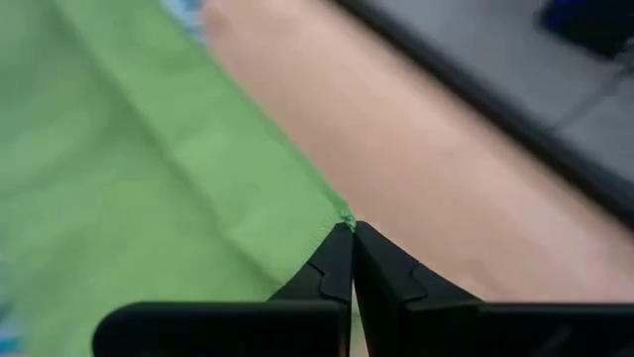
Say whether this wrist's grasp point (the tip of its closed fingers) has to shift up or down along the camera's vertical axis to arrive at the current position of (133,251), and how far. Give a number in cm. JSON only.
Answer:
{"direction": "down", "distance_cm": 2.3}

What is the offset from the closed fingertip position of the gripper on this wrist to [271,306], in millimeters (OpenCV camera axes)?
(-16, -5, -74)

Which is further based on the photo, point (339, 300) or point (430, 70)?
point (430, 70)

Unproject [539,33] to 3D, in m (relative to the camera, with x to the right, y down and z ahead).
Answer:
(1.262, -0.842, 1.816)

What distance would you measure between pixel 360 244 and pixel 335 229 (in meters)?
0.014

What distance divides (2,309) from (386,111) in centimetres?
28.2

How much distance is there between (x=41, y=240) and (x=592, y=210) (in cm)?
37.6

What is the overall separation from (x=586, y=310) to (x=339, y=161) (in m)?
0.214

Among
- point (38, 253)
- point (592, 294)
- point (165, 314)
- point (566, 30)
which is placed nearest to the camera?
point (165, 314)

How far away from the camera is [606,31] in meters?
1.648

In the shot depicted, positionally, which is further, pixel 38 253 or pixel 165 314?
pixel 38 253

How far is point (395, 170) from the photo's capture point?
9.69 inches

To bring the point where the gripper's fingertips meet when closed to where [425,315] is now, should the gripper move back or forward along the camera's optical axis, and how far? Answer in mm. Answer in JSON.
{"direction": "back", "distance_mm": 60}

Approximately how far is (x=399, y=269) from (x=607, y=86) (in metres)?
2.181

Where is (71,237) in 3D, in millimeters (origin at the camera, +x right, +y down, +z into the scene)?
(-147, 34, 190)

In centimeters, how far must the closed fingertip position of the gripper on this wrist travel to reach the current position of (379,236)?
1.7

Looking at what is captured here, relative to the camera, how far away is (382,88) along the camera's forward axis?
0.290 meters

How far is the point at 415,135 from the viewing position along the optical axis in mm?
265

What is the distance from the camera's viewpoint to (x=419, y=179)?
24.3 cm

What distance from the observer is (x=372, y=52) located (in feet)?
1.034

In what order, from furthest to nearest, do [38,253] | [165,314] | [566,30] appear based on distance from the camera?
[566,30] → [38,253] → [165,314]

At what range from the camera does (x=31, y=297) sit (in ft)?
0.572

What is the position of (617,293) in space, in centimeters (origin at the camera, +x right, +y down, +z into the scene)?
(19.8, 7.4, 21.1)

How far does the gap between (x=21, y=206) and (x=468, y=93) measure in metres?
0.342

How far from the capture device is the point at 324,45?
1.031 ft

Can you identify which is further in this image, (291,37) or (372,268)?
(291,37)

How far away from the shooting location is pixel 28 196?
19.8 cm
